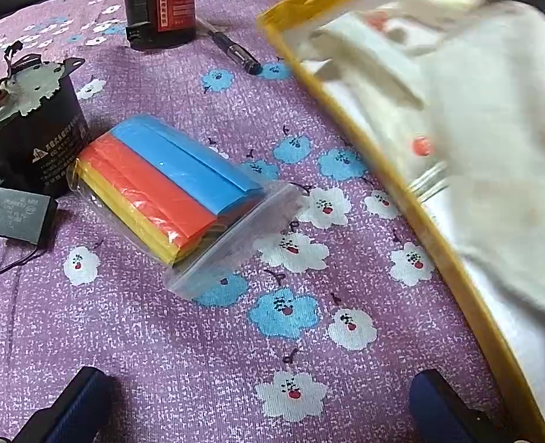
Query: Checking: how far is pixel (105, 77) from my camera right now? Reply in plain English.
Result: The scene depth at pixel (105, 77) is 22.7 centimeters.
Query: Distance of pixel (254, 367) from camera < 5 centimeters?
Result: no
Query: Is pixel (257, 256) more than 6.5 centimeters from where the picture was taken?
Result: yes
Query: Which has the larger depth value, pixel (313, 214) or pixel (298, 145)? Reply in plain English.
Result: Between pixel (313, 214) and pixel (298, 145), the greater distance from the camera belongs to pixel (298, 145).
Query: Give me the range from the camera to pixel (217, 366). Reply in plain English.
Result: The distance from the camera to pixel (217, 366) is 10.9 centimeters.
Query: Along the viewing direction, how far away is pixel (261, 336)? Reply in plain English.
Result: Measured from the camera, pixel (261, 336) is 11.7 centimeters away.
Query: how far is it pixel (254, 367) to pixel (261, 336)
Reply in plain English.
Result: A string stretched from pixel (254, 367) to pixel (261, 336) would measure 1.2 centimeters.
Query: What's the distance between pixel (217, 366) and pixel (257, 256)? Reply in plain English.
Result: The 3D distance between pixel (217, 366) and pixel (257, 256) comes to 4.5 centimeters.
